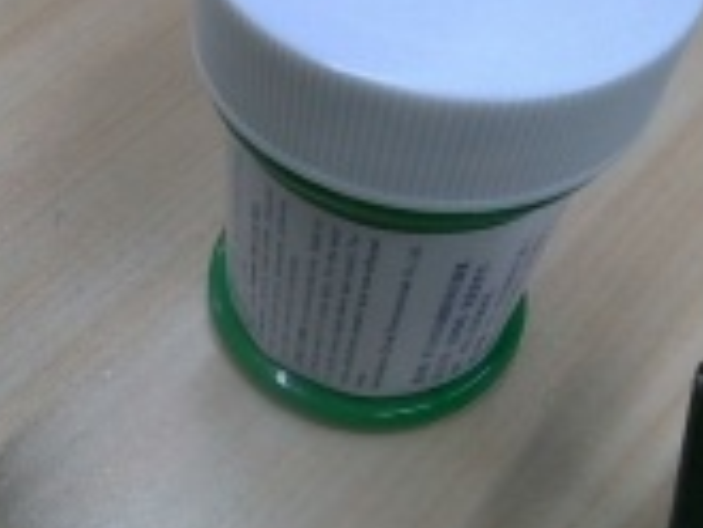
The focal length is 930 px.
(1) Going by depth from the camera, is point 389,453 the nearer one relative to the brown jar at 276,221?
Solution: I can't spot any brown jar.
(2) Range to point 641,104, in inches? Use a full sentence.
Solution: From the lens, point 641,104 is about 2.9 inches away.
(3) Locate a jar with one point.
Solution: 415,168
